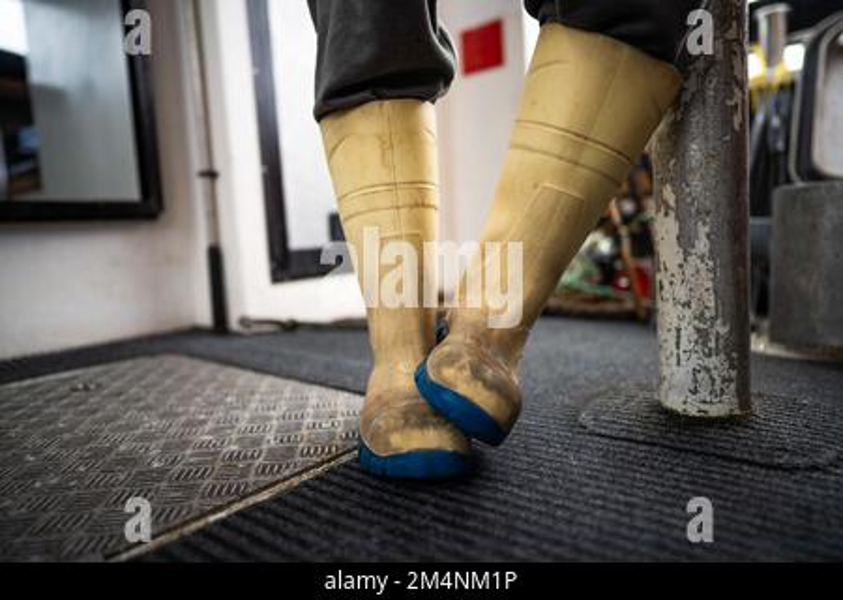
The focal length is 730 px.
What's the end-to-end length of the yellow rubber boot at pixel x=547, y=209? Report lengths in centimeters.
35.0 cm
